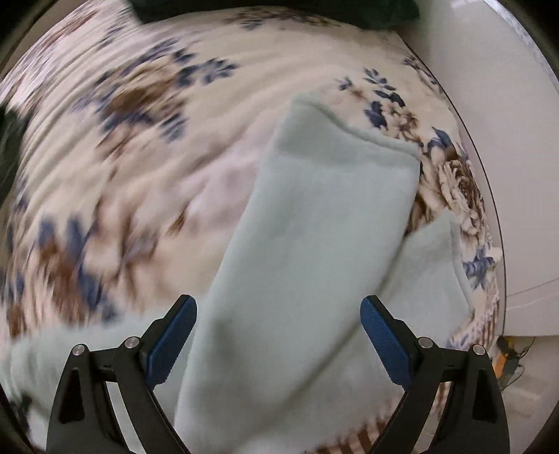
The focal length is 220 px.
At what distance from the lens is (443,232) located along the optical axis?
176mm

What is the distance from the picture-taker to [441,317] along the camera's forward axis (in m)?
0.16

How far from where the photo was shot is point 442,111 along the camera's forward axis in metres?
0.24

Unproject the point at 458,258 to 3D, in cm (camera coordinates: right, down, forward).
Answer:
(20.0, 2.6, 17.7)

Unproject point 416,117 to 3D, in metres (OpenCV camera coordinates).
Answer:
(0.184, -0.160, 0.212)

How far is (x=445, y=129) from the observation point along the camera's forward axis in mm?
227

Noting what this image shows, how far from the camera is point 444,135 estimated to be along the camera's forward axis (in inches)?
8.78

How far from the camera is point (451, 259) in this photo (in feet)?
0.56

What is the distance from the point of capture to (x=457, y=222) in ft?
0.60

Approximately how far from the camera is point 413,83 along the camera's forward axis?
0.750 feet

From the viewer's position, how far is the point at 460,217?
201 millimetres
